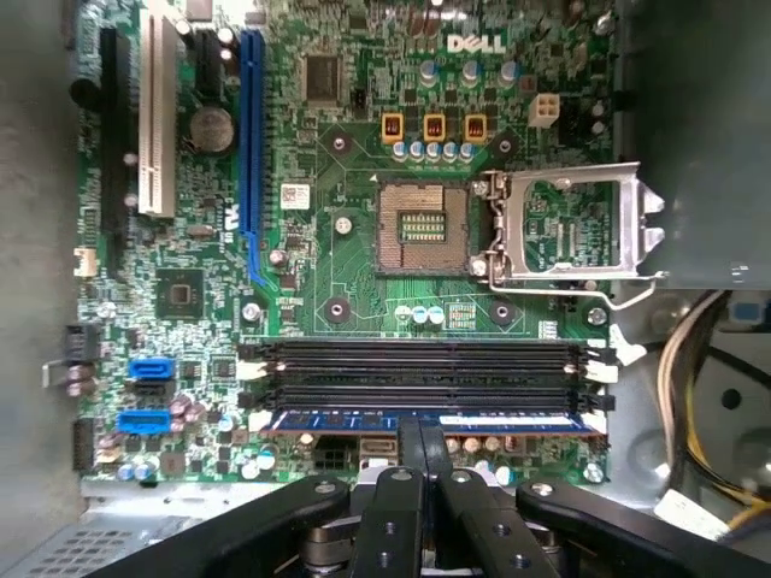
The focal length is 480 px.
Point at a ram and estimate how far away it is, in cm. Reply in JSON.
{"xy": [506, 422], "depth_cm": 19.7}
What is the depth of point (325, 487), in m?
0.108
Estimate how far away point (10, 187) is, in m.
0.183
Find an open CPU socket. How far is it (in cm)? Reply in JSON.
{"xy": [422, 228], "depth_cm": 21.5}
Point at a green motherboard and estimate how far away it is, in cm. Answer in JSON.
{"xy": [351, 266], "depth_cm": 21.6}
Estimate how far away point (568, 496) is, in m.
0.104
